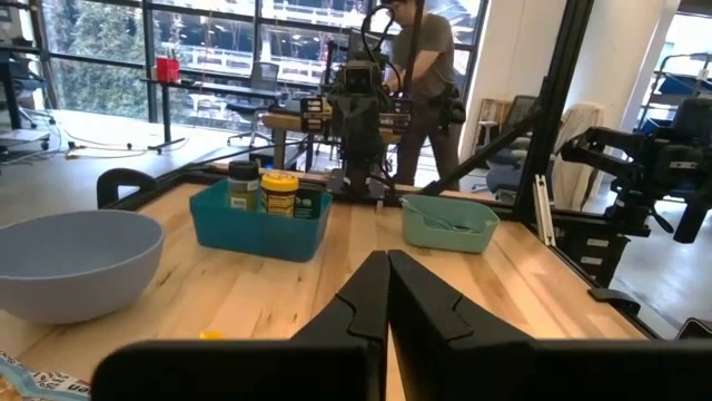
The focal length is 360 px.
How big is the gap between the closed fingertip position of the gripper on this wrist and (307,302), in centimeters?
32.6

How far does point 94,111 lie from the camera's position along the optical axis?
4.22 metres

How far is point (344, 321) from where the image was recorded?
6.4 centimetres

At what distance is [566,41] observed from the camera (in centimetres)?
65.6

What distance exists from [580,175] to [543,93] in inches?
66.34

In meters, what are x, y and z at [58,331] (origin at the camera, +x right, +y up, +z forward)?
(-0.272, -0.115, 0.323)

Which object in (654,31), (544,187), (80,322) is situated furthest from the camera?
(654,31)

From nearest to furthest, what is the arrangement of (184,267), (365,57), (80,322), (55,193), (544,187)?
(80,322) → (184,267) → (365,57) → (544,187) → (55,193)

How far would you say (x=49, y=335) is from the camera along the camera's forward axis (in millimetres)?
317

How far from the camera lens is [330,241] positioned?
0.57m

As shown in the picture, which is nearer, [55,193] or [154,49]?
[55,193]

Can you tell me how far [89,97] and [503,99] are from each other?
15.567 feet

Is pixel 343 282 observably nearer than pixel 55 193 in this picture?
Yes

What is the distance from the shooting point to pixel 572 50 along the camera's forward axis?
25.93 inches

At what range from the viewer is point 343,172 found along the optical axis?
2.733ft

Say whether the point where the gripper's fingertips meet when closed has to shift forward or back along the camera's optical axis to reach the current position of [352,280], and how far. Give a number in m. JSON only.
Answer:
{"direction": "back", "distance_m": 0.025}

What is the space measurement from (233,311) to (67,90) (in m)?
5.18

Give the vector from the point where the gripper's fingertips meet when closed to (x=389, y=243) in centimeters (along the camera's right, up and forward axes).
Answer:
(4.2, -4.5, 48.3)

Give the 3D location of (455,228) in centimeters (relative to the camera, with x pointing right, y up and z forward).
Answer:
(17.4, -4.4, 64.6)

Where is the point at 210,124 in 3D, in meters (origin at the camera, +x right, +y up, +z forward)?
(-1.789, 0.967, 4.353)

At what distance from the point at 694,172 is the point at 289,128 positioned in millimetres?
1667

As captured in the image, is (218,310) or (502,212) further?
(502,212)

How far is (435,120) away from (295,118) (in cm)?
77.3

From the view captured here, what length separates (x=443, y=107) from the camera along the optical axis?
1.98 meters

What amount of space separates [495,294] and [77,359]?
454 mm

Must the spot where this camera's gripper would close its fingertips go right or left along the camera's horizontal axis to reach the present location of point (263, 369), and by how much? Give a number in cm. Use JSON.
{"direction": "left", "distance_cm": 1.9}

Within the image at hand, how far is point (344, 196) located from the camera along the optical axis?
76.1 cm
